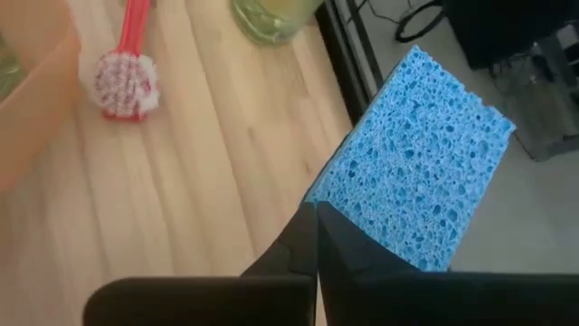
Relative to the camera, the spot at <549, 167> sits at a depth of 211 centimeters.
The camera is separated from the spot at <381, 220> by 11 centimeters.
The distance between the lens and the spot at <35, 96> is 13 centimeters.
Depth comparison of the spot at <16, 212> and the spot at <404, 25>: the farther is the spot at <404, 25>.
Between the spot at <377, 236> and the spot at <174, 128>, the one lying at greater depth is the spot at <174, 128>.
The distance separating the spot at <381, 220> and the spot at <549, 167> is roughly 274 centimeters.
